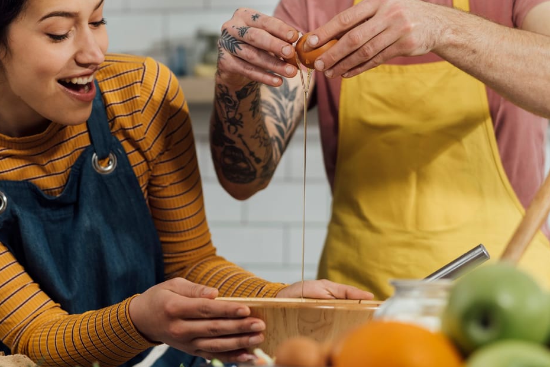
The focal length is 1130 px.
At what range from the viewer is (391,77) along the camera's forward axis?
211cm

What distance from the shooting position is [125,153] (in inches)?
73.1

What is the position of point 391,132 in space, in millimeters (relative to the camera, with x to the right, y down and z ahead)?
(213, -95, 2093)

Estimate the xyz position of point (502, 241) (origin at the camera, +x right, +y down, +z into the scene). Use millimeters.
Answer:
(402, 102, 2030)

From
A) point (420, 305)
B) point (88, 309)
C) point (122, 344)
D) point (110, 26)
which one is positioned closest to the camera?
point (420, 305)

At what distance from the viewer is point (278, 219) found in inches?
135

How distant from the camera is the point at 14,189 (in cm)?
175

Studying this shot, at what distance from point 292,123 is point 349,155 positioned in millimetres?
127

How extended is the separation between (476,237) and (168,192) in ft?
1.81

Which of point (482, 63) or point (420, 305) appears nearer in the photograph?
point (420, 305)

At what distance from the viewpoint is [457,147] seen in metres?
2.06

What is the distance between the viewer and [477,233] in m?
2.02

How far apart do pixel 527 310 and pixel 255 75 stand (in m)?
1.04

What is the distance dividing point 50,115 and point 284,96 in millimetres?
504

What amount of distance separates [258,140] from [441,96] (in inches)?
13.7

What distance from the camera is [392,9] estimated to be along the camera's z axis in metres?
1.63

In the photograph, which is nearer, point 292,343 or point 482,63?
point 292,343

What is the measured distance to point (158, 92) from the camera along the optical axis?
190 cm

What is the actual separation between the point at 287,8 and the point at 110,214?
25.6 inches

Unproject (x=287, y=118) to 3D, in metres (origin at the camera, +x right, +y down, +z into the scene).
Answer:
(0.02, -0.12, 2.09)

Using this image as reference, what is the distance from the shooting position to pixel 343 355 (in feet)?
2.72

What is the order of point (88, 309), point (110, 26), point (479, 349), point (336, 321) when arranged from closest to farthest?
point (479, 349) < point (336, 321) < point (88, 309) < point (110, 26)

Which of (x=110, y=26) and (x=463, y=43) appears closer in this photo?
(x=463, y=43)
